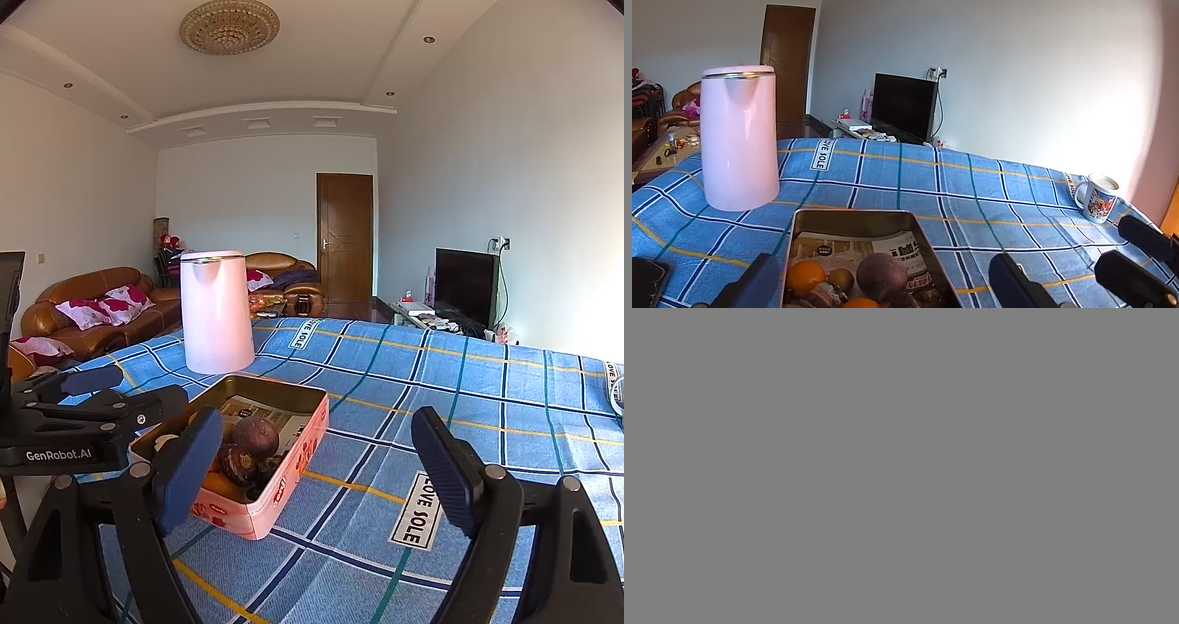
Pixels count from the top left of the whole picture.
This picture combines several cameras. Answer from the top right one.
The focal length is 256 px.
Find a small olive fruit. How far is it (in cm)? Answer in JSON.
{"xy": [842, 279], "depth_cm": 23.1}
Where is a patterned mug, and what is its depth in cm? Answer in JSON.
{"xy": [1097, 198], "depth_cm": 43.3}
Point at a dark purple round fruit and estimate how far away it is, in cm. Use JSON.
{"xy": [883, 275], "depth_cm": 22.0}
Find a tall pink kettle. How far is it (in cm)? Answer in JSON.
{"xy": [739, 138], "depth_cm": 31.5}
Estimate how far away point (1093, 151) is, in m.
0.948
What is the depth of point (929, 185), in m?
0.486
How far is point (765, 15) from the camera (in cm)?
317.4
